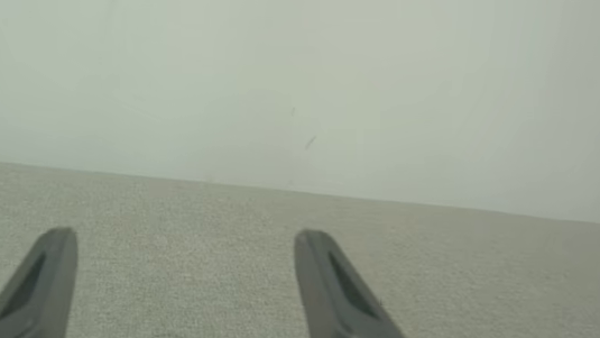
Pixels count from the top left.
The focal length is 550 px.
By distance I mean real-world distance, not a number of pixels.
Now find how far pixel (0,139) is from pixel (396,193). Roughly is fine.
About 52 centimetres
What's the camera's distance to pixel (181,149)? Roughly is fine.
About 67 centimetres
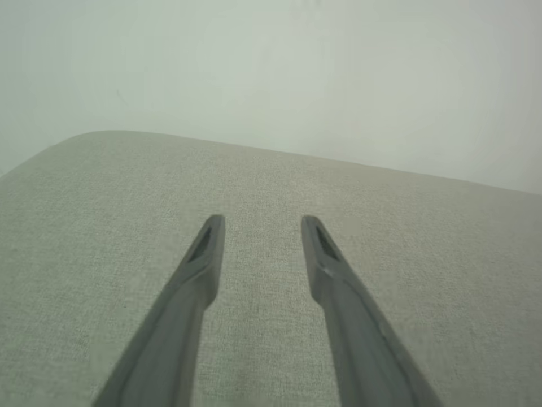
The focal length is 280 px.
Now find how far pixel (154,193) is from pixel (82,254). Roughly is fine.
About 10 centimetres
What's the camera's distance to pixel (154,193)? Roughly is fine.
About 30 centimetres
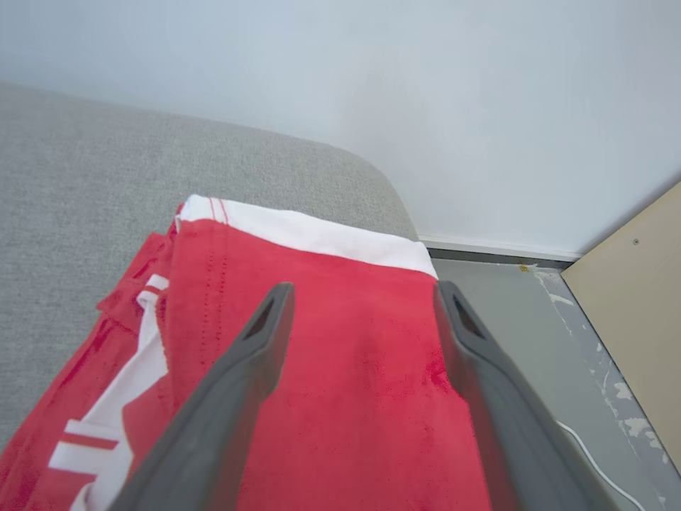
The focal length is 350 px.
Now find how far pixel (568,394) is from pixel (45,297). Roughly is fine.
About 89 centimetres
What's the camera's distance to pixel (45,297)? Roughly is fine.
About 18 centimetres
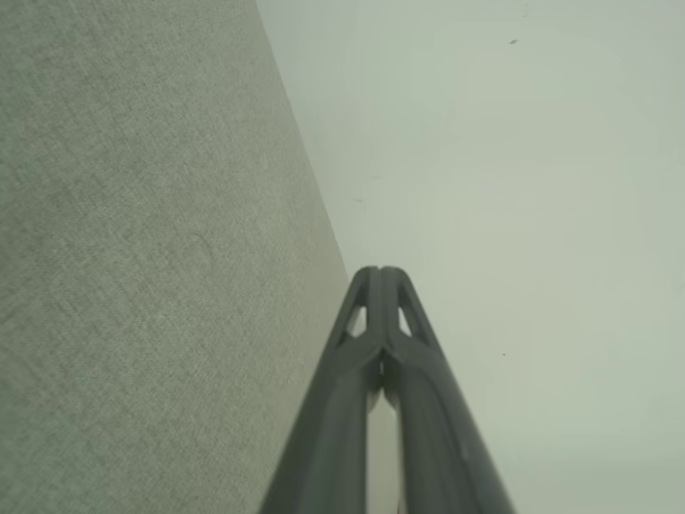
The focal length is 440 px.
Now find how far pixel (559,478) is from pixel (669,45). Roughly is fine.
About 98 centimetres
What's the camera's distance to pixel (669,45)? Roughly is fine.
About 48 centimetres
